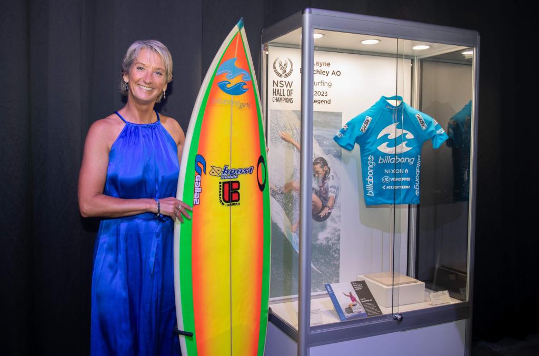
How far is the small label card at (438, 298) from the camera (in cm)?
247.3
